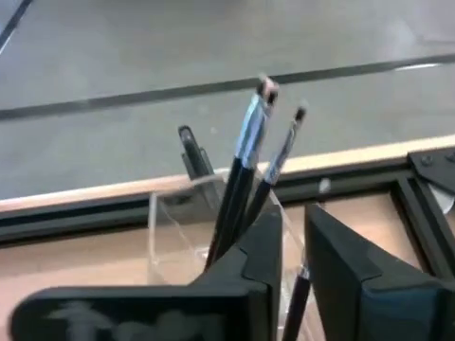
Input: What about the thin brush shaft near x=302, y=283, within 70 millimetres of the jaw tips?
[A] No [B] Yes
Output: [B] Yes
